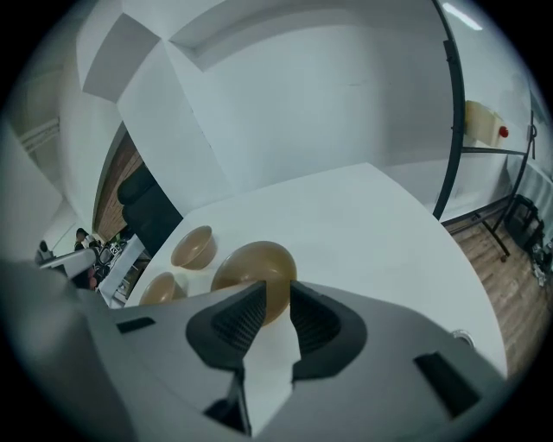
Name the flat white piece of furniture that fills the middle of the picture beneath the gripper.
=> a white table
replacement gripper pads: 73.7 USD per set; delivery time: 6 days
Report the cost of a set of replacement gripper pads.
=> 73.7 USD
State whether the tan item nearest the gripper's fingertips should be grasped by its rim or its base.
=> rim
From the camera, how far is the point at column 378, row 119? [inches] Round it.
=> 15
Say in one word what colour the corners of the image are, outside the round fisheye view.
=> black
